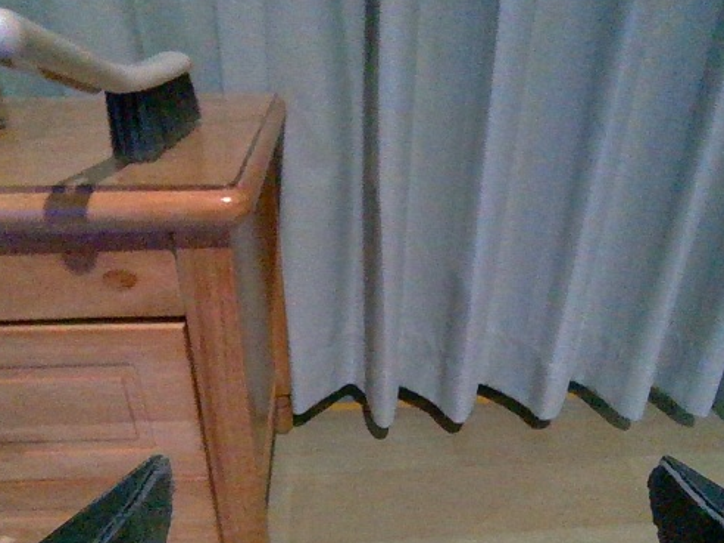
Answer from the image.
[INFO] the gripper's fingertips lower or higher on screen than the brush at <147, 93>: lower
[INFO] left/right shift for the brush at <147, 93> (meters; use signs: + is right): -0.169
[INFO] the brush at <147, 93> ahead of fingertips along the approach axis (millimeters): 399
